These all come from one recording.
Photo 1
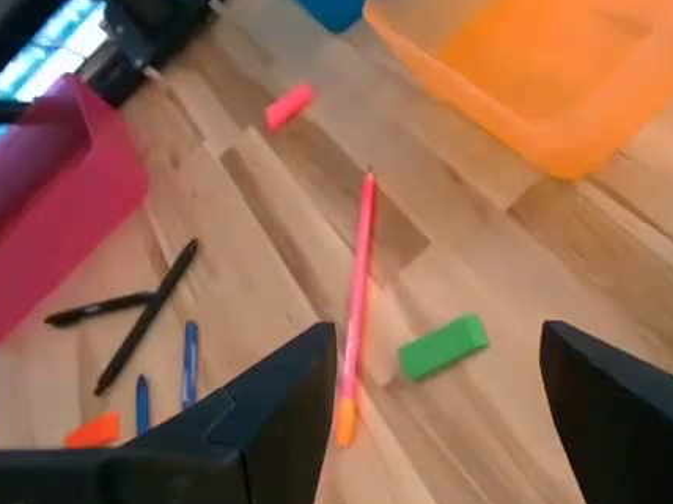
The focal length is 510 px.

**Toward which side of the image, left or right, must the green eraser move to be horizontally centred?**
left

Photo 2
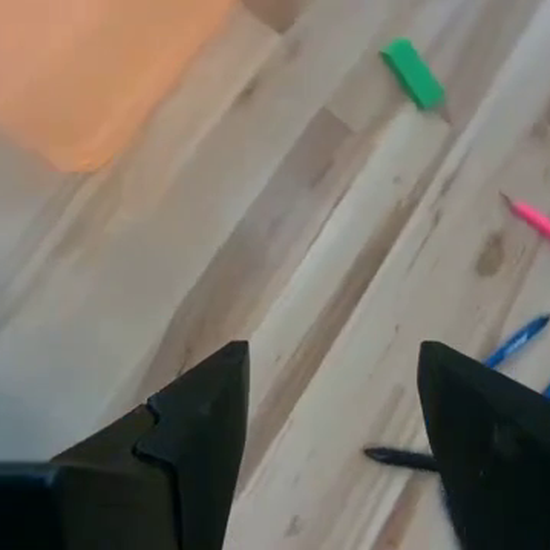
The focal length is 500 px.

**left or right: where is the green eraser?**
right

